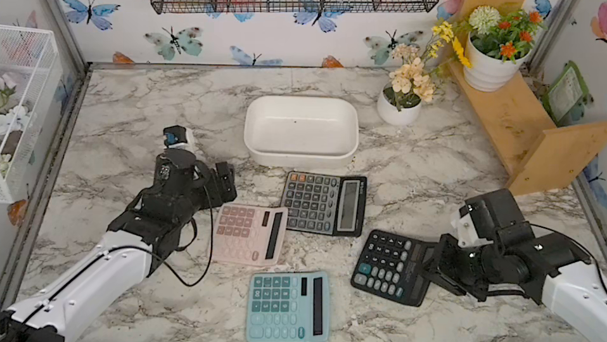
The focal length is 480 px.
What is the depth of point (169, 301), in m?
0.862
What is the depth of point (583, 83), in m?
1.085
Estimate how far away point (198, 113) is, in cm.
114.0
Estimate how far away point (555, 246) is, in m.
0.595
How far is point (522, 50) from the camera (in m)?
0.987
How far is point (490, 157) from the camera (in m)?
1.059
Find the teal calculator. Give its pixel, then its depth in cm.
(283, 308), 83.4 cm
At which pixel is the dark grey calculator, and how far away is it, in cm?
(332, 203), 96.3 cm
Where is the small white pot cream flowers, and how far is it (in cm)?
(407, 90), 97.8 cm
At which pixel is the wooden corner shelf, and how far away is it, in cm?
(539, 153), 86.4 cm
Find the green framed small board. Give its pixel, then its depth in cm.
(567, 94), 113.3 cm
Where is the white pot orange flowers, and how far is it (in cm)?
(499, 41), 99.9 cm
